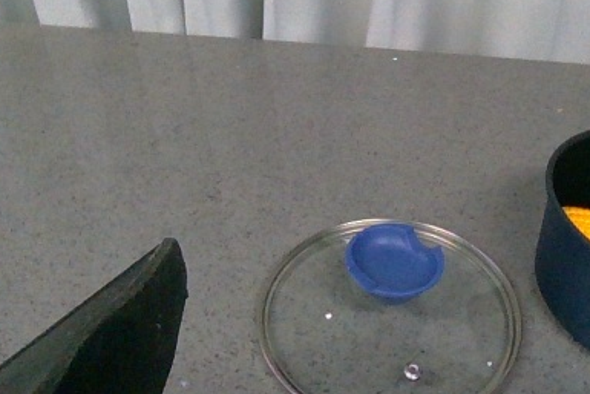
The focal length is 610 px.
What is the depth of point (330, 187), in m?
0.519
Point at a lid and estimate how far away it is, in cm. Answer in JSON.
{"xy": [374, 357], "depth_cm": 37.3}
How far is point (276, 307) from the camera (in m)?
0.406
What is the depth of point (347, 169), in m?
0.541
